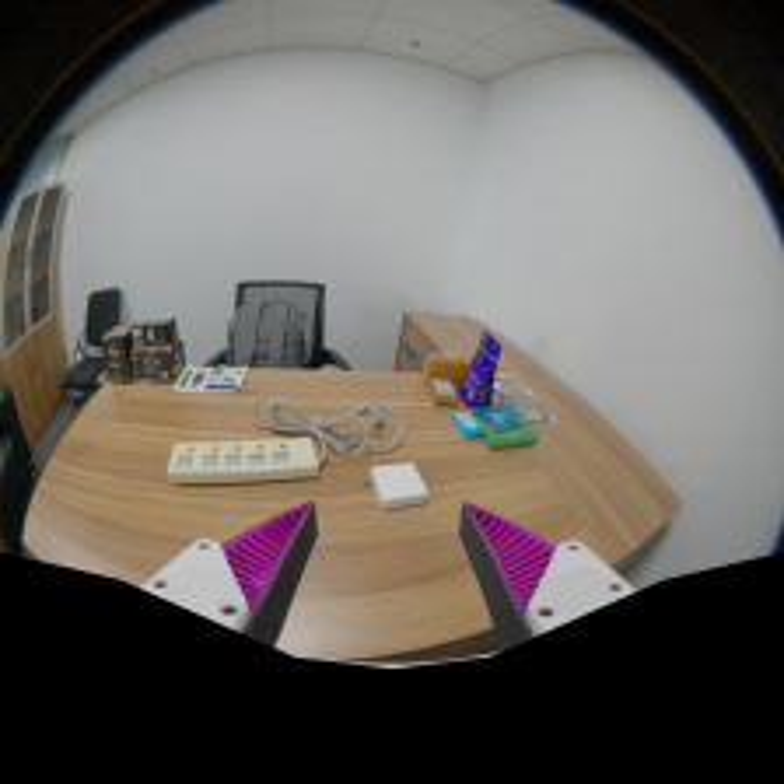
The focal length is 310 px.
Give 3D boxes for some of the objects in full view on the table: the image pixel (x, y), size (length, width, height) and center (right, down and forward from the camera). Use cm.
- white power strip: [260, 456], [26.3, 7.6, 3.7], [-25.4, 12.4, 46.4] cm
- white square adapter: [400, 484], [7.8, 7.8, 2.8], [0.7, 15.9, 49.4] cm

